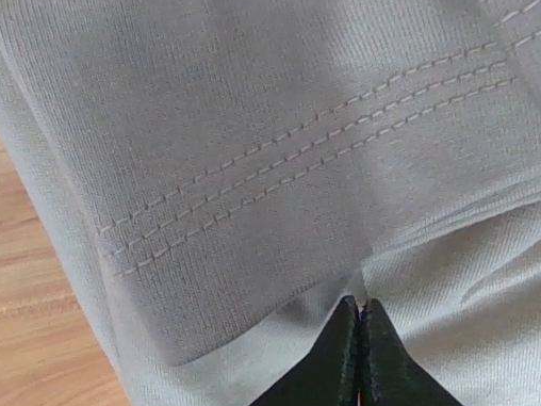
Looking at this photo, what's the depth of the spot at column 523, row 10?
approx. 105 millimetres
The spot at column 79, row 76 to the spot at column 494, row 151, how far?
approx. 77 millimetres
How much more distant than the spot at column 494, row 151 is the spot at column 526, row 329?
approx. 24 millimetres
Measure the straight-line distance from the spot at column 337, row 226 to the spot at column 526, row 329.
approx. 57 millimetres
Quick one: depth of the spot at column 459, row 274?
approx. 149 millimetres
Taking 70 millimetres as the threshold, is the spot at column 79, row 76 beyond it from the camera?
yes
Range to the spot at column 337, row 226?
approx. 136 millimetres
